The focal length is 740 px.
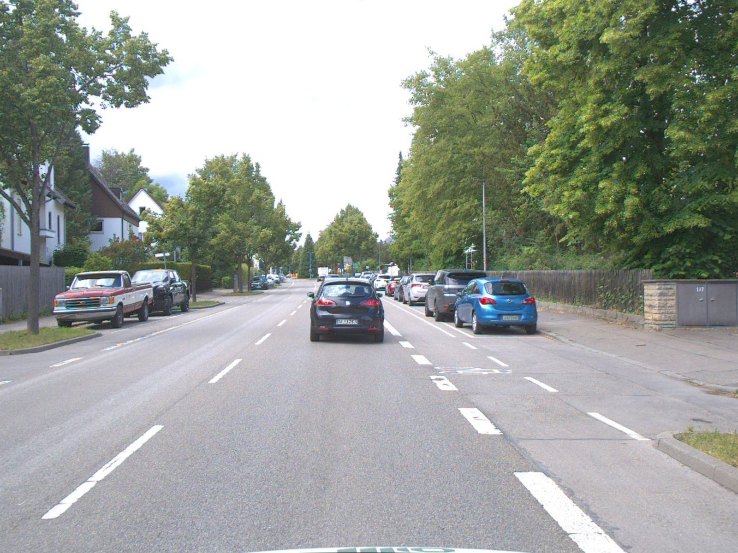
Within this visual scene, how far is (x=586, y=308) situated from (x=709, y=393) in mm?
14322

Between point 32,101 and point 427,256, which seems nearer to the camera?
point 32,101

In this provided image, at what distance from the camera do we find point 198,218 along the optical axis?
41.1m

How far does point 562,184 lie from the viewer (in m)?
21.4

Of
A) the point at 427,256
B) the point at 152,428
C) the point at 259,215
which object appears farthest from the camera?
the point at 427,256

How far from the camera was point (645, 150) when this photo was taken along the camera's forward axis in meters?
19.2

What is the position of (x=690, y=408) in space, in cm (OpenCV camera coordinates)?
(385, 152, 900)

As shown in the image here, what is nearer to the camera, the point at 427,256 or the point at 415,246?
the point at 427,256

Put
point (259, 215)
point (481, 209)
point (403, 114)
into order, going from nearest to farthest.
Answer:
point (481, 209) < point (403, 114) < point (259, 215)

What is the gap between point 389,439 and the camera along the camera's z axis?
7066mm

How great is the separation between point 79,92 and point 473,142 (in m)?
27.3

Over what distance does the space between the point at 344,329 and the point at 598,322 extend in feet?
29.0

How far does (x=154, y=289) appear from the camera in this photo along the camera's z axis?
28.6m

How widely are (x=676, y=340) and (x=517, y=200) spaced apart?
22554 mm

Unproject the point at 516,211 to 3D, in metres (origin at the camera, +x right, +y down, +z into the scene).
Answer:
(7.86, -3.31, 39.90)

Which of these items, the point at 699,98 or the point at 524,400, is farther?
the point at 699,98

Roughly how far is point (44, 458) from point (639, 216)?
16.8 metres

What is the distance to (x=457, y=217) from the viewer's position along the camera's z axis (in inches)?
1658

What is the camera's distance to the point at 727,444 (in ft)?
21.4

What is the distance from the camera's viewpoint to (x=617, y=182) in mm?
19859

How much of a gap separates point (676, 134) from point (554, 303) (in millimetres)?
10892

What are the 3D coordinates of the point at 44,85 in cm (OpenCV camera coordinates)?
(-783, -440, 1783)

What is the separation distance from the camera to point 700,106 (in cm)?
1772
